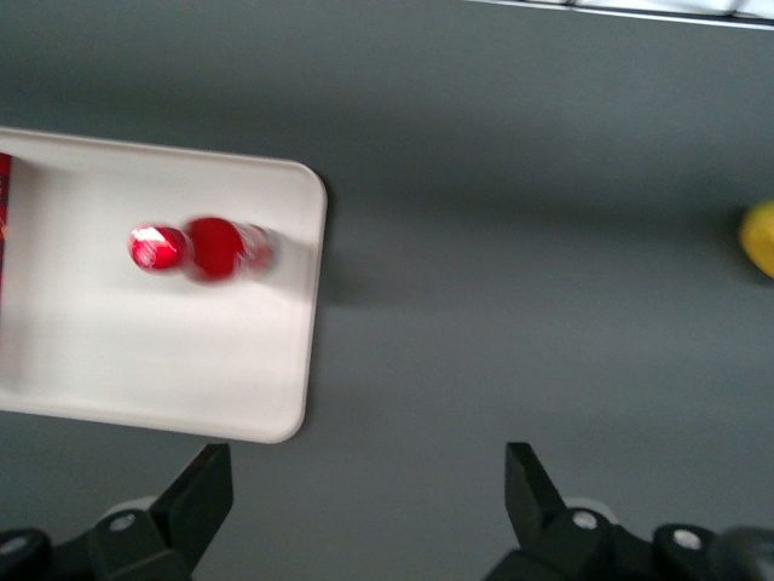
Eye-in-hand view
The tray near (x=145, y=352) closer than 30 in to the fingertips? Answer yes or no.
yes
